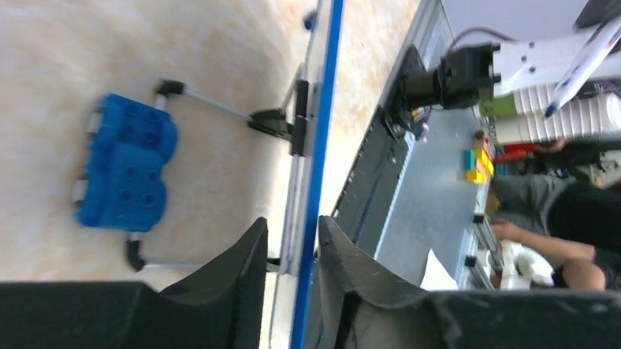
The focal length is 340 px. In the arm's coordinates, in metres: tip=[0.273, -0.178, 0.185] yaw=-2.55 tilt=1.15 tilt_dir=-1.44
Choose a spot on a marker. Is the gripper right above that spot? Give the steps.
Marker: pixel (597, 48)
Spot straight below the gripper: (160, 218)
Error right in the picture ~ 0.097 m
Error up in the picture ~ 0.080 m
Picture right, in the arm's axes = (cos(yaw), sin(yaw)) = (cos(-2.55), sin(-2.55)) = (-0.830, -0.558)
Picture up, in the arm's axes = (-sin(yaw), cos(yaw)) = (0.558, -0.830)
Move = error right * picture right + error up * picture up = 0.097 * (-0.830, -0.558) + 0.080 * (0.558, -0.830) = (-0.036, -0.121) m
Goal = tip + move = (0.273, -0.178) + (-0.036, -0.121) = (0.237, -0.299) m
Length of the move = sqrt((-0.036)**2 + (-0.121)**2) = 0.126 m
Lined up (within 0.02 m)? 0.126 >= 0.02, so no
